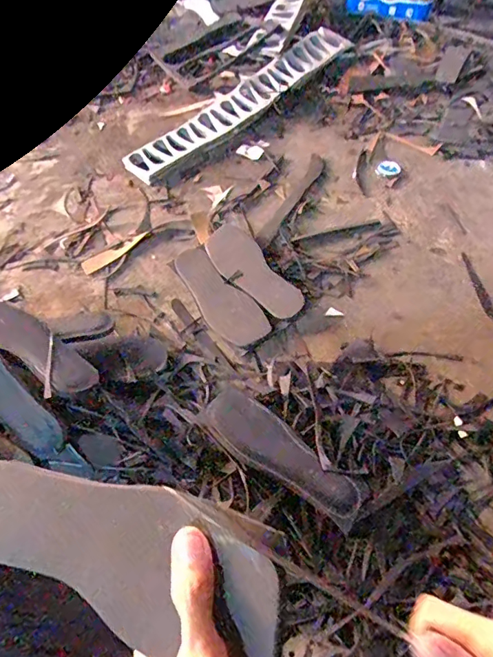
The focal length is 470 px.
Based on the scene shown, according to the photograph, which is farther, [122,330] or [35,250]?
[35,250]

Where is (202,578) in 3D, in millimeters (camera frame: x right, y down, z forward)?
(-24, 136, 258)

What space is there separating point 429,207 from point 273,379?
0.490 metres

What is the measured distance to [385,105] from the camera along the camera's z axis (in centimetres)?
108.9

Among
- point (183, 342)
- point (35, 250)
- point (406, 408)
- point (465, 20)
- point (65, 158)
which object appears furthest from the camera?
point (465, 20)

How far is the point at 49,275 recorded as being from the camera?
88.1cm

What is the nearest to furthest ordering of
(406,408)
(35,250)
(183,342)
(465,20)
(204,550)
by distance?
1. (204,550)
2. (406,408)
3. (183,342)
4. (35,250)
5. (465,20)

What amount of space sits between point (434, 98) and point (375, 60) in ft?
0.612

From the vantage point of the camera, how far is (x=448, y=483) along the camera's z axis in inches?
25.44

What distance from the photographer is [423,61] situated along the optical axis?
3.973 ft

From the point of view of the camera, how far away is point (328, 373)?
0.742 meters

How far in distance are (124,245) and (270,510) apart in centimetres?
57.0

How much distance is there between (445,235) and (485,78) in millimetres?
522

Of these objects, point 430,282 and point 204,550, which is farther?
point 430,282

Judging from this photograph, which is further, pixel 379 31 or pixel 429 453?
pixel 379 31

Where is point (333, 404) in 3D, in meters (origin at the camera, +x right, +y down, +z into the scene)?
(0.130, 0.114, 0.708)

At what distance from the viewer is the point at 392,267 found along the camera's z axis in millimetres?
860

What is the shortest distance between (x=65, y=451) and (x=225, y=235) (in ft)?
1.548

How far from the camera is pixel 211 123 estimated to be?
3.585 feet

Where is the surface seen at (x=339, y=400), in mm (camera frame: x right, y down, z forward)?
(141, 108, 712)

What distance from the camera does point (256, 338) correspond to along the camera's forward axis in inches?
30.89

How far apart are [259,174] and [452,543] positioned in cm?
75.5

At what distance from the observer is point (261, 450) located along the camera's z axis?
0.639 meters
